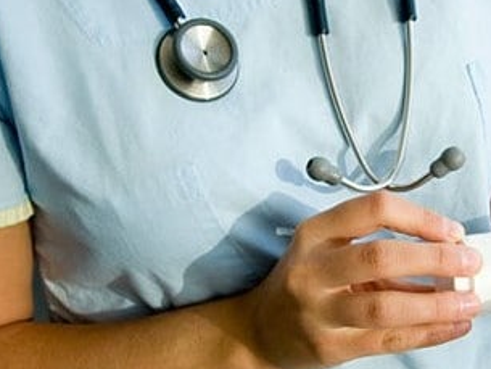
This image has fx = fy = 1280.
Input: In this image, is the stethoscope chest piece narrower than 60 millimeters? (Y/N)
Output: Y
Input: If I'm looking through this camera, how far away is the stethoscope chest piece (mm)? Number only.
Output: 661
